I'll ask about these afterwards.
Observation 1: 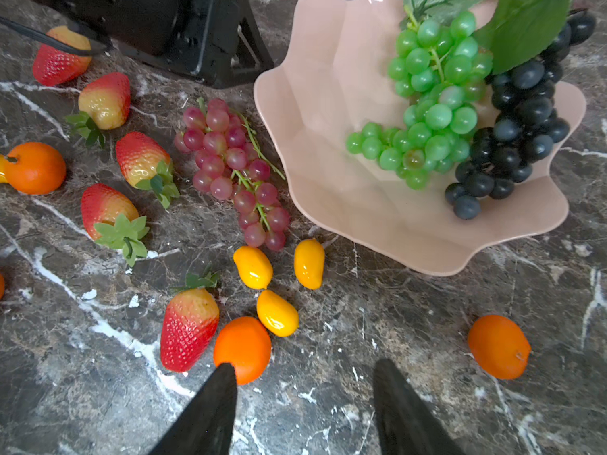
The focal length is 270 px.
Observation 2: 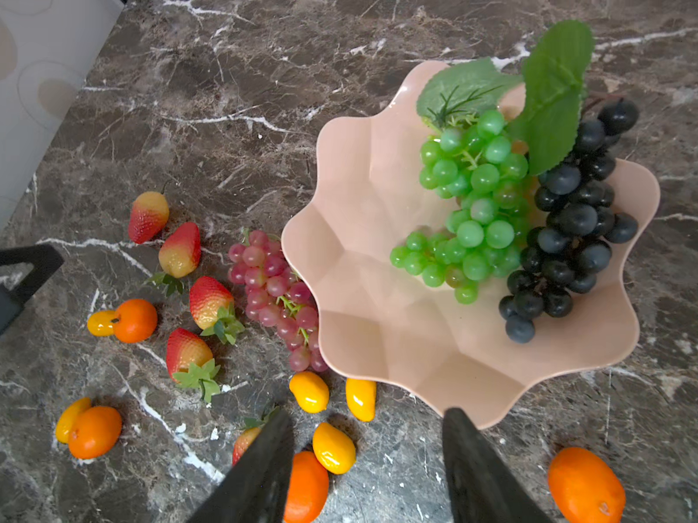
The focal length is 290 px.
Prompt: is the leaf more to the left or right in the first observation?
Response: right

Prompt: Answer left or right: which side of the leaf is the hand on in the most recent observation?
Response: left

